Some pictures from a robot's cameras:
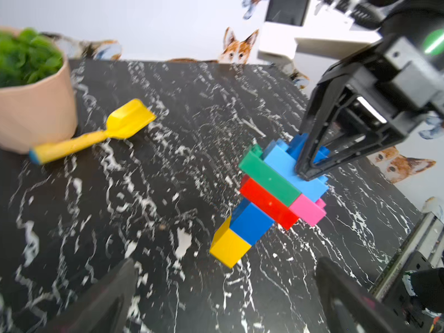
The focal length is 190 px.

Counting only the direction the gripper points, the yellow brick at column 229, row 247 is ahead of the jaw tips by 9 centimeters.
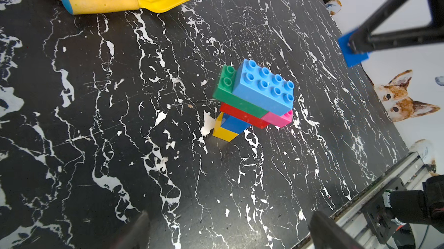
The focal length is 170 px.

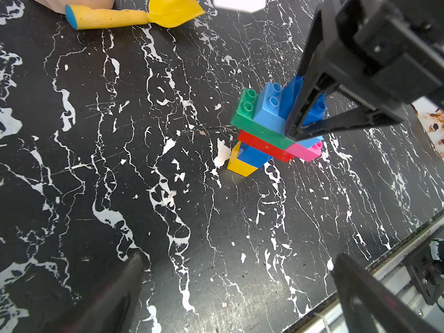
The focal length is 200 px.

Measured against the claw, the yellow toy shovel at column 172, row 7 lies left.
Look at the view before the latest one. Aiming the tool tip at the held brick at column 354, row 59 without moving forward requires 13 centimeters right and 7 centimeters up.
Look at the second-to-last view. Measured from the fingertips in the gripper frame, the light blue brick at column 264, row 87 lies 3 centimeters right, 5 centimeters up and 10 centimeters forward.
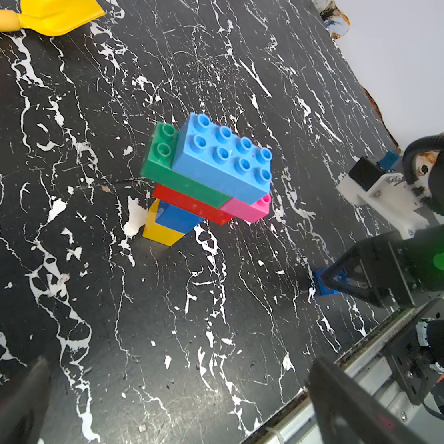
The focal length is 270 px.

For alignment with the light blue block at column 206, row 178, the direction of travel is right.
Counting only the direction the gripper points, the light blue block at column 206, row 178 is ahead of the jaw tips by 10 centimeters.
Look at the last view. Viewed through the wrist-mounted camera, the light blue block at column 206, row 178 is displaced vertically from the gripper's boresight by 3 centimeters up.
